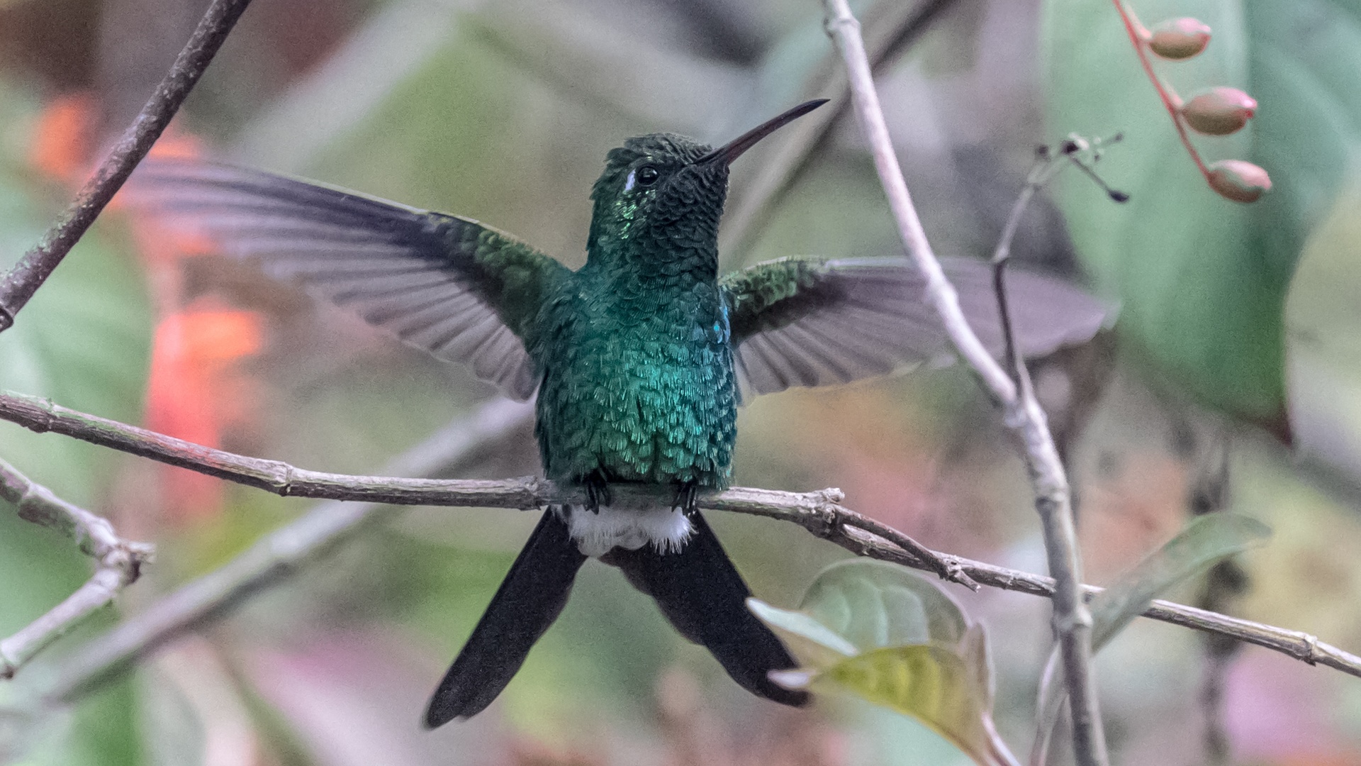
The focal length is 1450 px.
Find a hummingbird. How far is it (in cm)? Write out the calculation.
Location: (612, 359)
Endpoints: (143, 202), (1082, 338)
Span in the image = √((1082 − 143)² + (338 − 202)²) = 949 px
True span ≈ 10.8 cm
Distance from the camera = focal length × true span / span in the image = 1450 × 10.8 / 949 = 16.5 cm
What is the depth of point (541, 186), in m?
0.239
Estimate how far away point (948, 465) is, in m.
0.235
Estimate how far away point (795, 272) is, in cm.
17.0
